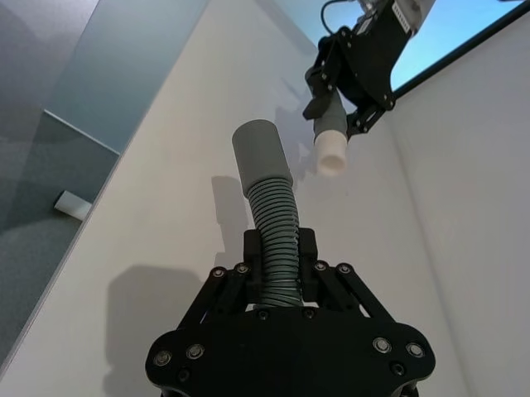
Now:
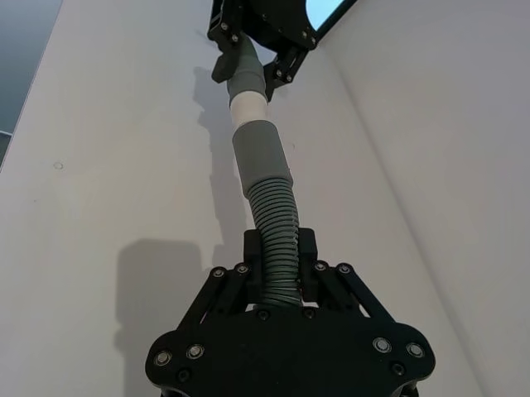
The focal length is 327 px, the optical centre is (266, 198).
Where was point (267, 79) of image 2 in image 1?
[349, 125]
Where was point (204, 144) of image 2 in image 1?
hidden
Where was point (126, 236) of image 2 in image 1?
[203, 227]
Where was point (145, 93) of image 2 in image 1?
[236, 118]
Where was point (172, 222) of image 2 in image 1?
[239, 228]
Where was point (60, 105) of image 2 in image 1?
[175, 111]
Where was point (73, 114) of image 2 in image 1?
[182, 120]
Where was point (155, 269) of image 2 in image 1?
[220, 261]
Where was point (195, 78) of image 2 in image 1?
[276, 116]
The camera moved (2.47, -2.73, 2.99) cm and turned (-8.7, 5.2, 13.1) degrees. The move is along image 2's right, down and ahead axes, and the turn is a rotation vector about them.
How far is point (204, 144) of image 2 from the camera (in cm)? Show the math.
Same point in image 1: hidden, so can't triangulate
Estimated depth ≈ 31.7 cm
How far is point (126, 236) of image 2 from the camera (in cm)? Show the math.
Same point in image 1: (203, 227)
Lens distortion: small
With the camera's turn undone = (203, 227) rotated by (8.7, -5.2, -13.1) degrees = (175, 195)
Disparity in x = 175 - 126 = 49 px
Pixels from centre = 175 - 266 = -91 px
Depth = (focal length × move right - pixels from centre × move ahead) / disparity = (327 × 2.47 - (-91) × 2.99) / 49 = (807.69 - (-272.09)) / 49 = 1079.78 / 49 = 22.0 cm
